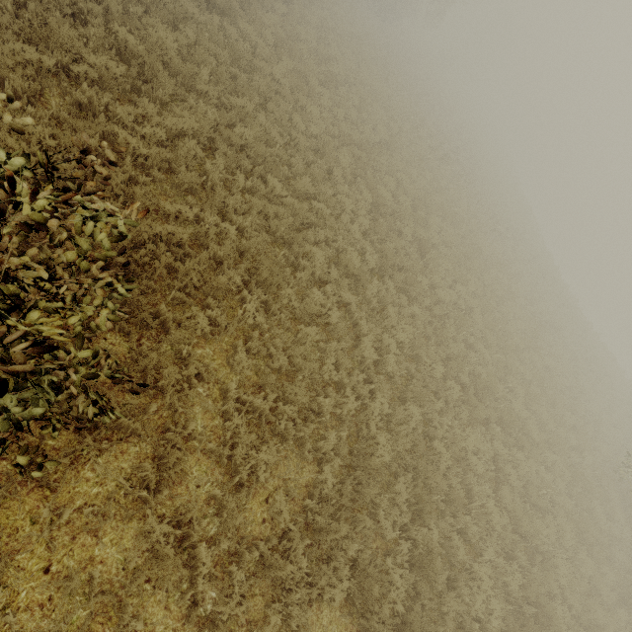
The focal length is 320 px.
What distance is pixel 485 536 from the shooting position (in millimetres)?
6949

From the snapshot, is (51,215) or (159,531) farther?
(159,531)

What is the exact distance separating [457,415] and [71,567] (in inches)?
330

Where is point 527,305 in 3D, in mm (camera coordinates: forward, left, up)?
(17938, -12024, 589)

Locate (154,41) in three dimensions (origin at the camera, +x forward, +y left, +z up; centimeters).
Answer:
(698, 357, 605)

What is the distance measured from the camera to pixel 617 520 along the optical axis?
1173 centimetres

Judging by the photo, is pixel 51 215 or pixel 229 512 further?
pixel 229 512

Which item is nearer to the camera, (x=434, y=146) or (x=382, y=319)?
(x=382, y=319)

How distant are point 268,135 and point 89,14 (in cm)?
410

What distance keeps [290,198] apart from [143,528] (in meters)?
6.81

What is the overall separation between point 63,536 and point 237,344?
3.05m

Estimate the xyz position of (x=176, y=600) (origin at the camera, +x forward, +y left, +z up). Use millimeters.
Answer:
(3590, 1587, -3236)

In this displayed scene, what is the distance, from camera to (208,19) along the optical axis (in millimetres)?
9359

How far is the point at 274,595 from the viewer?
4.05 meters

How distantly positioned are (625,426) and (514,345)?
1374cm

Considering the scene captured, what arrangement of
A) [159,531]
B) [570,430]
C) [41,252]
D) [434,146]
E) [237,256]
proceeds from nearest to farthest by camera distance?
[41,252] → [159,531] → [237,256] → [570,430] → [434,146]

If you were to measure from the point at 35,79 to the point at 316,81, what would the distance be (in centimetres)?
959

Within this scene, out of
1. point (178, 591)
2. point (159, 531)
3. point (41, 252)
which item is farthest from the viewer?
point (178, 591)

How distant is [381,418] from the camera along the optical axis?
22.3ft

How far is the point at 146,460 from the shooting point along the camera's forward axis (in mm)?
4000

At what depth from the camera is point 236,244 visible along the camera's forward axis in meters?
6.33

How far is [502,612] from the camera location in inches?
239

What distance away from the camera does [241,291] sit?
615 cm
